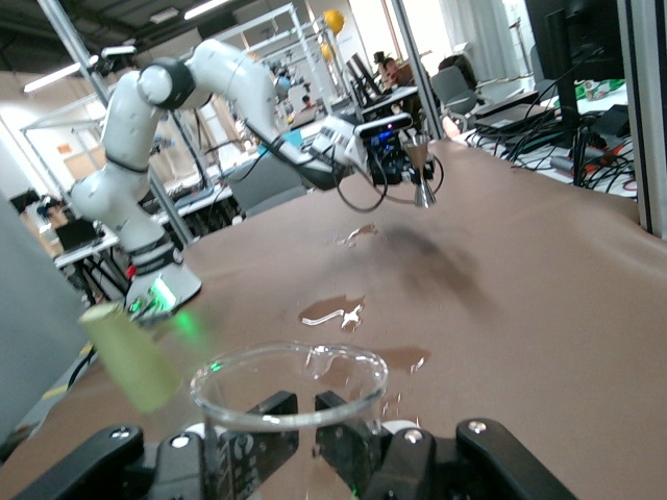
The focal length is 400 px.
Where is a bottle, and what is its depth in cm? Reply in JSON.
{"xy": [131, 353], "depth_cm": 52.7}
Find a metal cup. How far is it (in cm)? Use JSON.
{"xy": [422, 183], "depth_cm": 75.5}
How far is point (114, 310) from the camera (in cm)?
51.8
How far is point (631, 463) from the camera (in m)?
0.346
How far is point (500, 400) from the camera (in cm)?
45.2
